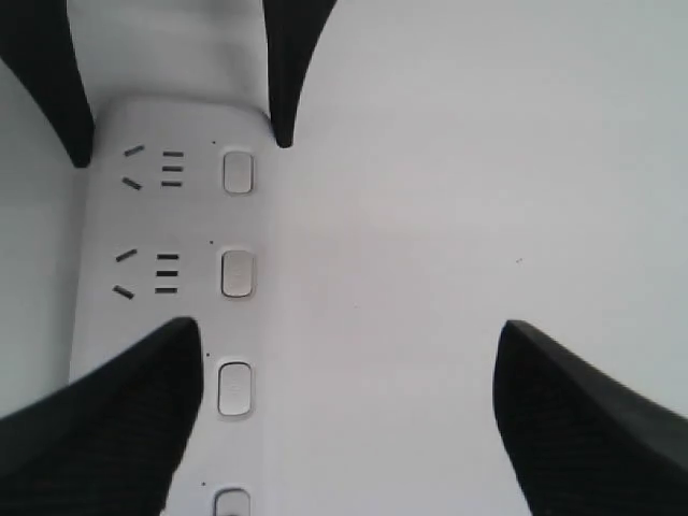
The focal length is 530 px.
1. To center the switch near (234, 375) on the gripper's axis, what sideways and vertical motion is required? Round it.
0.04 m left, then 0.04 m down
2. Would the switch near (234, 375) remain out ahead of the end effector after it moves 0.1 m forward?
no
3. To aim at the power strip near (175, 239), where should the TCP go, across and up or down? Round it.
0.06 m left, then 0.00 m up
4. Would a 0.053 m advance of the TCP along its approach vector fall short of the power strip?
yes
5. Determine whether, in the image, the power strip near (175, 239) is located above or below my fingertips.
above
